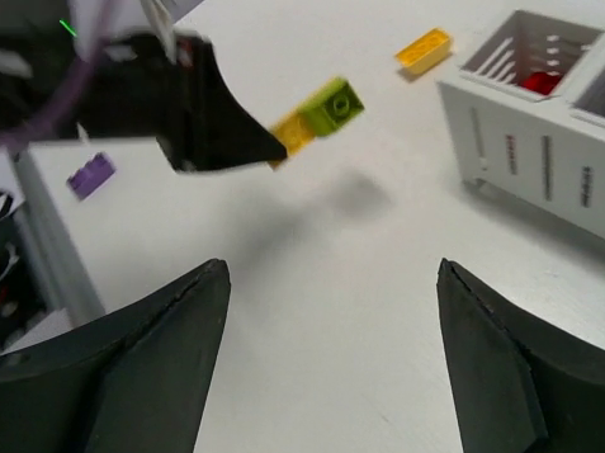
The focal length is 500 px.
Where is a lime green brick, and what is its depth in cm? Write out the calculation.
Pixel: (335, 105)
Edge pixels: (308, 125), (353, 90)
Size in the image = sqrt((353 - 308)^2 + (125 - 90)^2) = 57 px
Actual size: about 5.0 cm
Distance = focal length * actual size / size in the image = 500 * 5.0 / 57 = 43.9 cm
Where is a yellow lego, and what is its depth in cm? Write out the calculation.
Pixel: (428, 50)
Edge pixels: (404, 67), (449, 37)
Size in the image = sqrt((449 - 404)^2 + (67 - 37)^2) = 54 px
Actual size: about 6.3 cm
Distance = focal length * actual size / size in the image = 500 * 6.3 / 54 = 58.3 cm
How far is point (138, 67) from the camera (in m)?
0.34
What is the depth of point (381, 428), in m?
0.38
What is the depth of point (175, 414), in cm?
10.7
